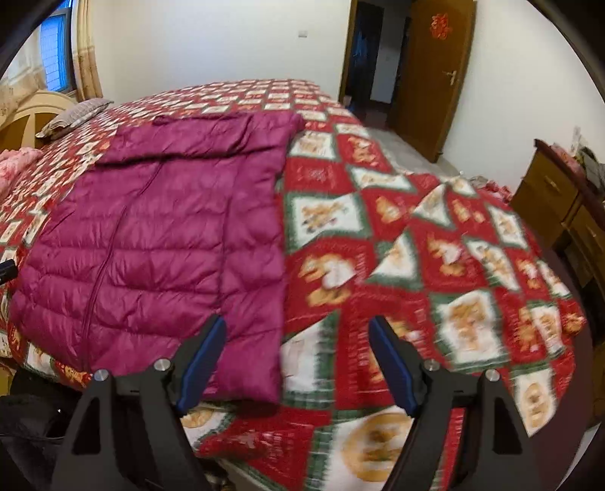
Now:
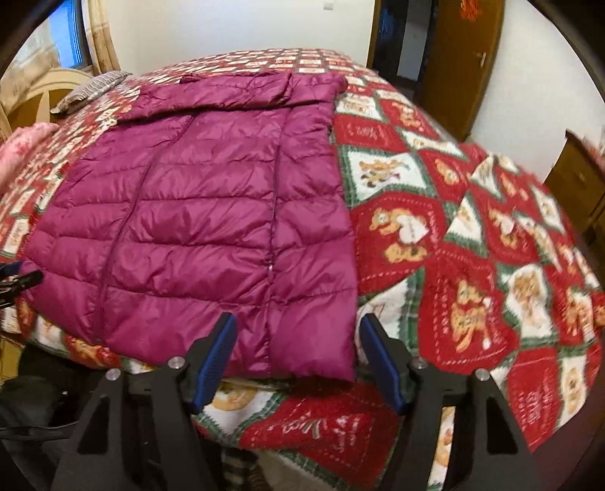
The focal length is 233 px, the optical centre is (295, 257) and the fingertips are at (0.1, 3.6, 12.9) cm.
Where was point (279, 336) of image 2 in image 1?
[223, 367]
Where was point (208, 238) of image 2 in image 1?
[169, 285]
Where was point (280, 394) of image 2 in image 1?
[231, 415]
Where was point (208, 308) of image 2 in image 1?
[170, 342]
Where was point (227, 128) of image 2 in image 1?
[189, 178]
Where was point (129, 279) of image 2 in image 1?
[108, 317]
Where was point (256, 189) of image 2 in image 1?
[208, 242]
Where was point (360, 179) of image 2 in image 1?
[301, 226]
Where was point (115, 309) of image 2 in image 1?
[98, 342]
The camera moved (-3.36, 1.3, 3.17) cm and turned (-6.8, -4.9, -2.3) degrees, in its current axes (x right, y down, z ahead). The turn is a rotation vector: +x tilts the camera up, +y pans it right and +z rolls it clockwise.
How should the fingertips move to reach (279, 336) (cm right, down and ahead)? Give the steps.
In image 1: (223, 367)
Lens distortion: too large to triangulate
Depth ~ 13.5 cm
Right of the camera ~ -1.0 cm
Down from the camera ~ 4.8 cm
Offset = (right, down, depth) - fingertips = (-1.0, 4.8, 13.5) - (0.1, 3.6, 12.9) = (-1.1, 1.2, 0.6) cm
Would closing now pinch that exact spot? maybe
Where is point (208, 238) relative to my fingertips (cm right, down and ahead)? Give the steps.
In image 1: (169, 285)
Lens distortion: too large to triangulate
Depth ~ 17.3 cm
Right of the camera ~ -6.8 cm
Down from the camera ~ -1.5 cm
Offset = (right, down, depth) - fingertips = (-6.8, -1.5, 17.3) - (0.1, 3.6, 12.9) = (-6.9, -5.1, 4.4) cm
Would closing now pinch that exact spot? no
